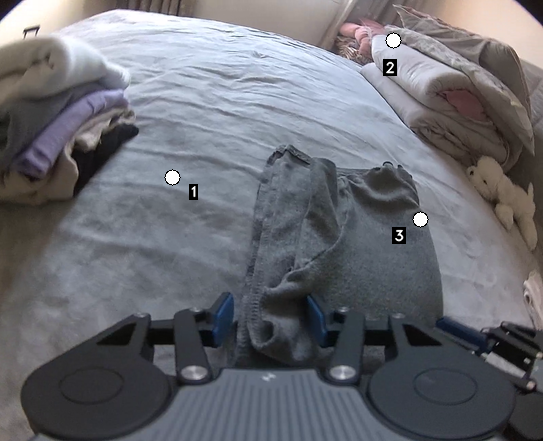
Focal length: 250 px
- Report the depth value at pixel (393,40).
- The depth is 67.1 cm.
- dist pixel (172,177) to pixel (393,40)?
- I'd say 103.7 cm.
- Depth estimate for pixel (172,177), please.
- Pixel (172,177) sits about 20.4 cm away.
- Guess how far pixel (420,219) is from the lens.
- Pixel (420,219) sits about 21.7 cm away.
